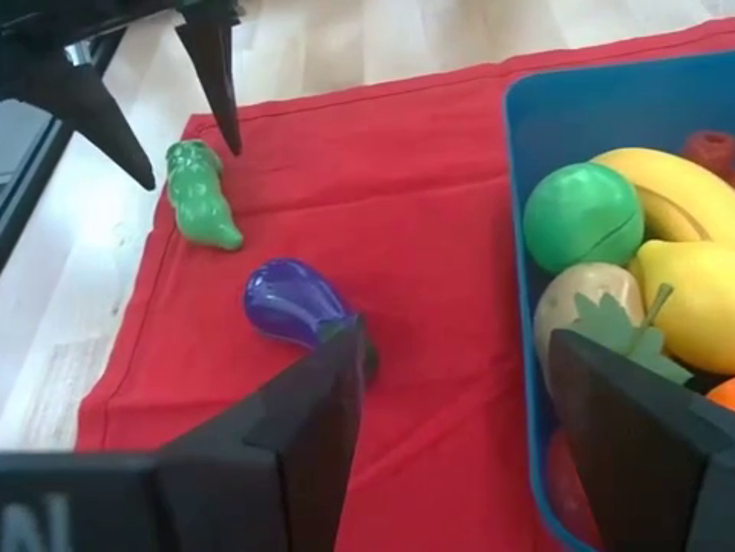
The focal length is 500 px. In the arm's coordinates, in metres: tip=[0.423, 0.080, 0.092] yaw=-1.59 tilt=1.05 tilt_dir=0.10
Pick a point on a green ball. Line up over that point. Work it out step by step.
Green ball: pixel (585, 215)
Going straight down, the gripper lands at: (494, 484)
Offset right in the image ≈ 0.047 m
Offset up in the image ≈ 0.086 m
Image right, in the arm's axes = (cos(yaw), sin(yaw)) = (cos(-1.59), sin(-1.59)) = (-0.019, -1.000)
Image up, in the arm's axes = (-sin(yaw), cos(yaw)) = (1.000, -0.019)
Move = offset right · image right + offset up · image up = 0.047 · (-0.019, -1.000) + 0.086 · (1.000, -0.019) = (0.085, -0.049) m
Target = tip + move = (0.423, 0.080) + (0.085, -0.049) = (0.508, 0.031) m
Length of the move = √(0.085² + (-0.049)²) = 0.098 m
Lined up before moving (within 0.02 m)? 0.098 ≥ 0.02, so no
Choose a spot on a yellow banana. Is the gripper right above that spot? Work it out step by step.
Yellow banana: pixel (697, 212)
Going straight down, the gripper lands at: (494, 484)
Offset right in the image ≈ 0.093 m
Offset up in the image ≈ 0.090 m
Image right, in the arm's axes = (cos(yaw), sin(yaw)) = (cos(-1.59), sin(-1.59)) = (-0.019, -1.000)
Image up, in the arm's axes = (-sin(yaw), cos(yaw)) = (1.000, -0.019)
Move = offset right · image right + offset up · image up = 0.093 · (-0.019, -1.000) + 0.090 · (1.000, -0.019) = (0.088, -0.095) m
Target = tip + move = (0.423, 0.080) + (0.088, -0.095) = (0.511, -0.015) m
Length of the move = √(0.088² + (-0.095)²) = 0.129 m
Lined up (within 0.02 m)? 0.129 ≥ 0.02, so no
